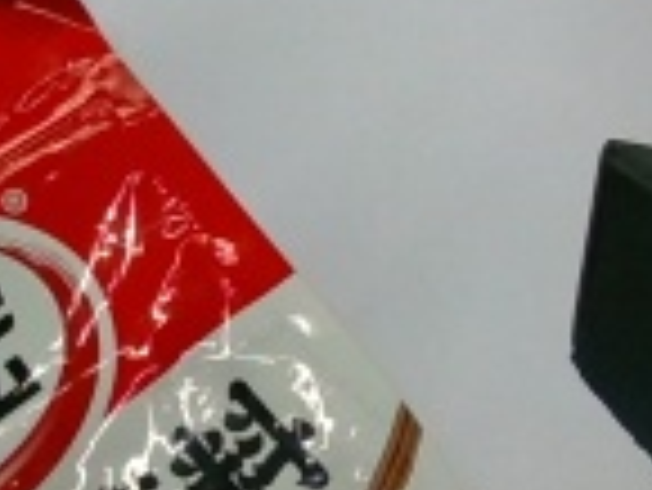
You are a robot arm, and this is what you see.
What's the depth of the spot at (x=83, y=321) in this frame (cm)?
19.3 centimeters
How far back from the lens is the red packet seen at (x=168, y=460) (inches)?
7.3 inches
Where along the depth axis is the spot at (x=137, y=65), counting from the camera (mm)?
221 millimeters
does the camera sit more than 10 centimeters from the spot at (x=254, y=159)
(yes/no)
yes
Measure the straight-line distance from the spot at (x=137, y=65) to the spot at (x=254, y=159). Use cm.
3.5 centimeters
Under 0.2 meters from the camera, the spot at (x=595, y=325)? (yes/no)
yes
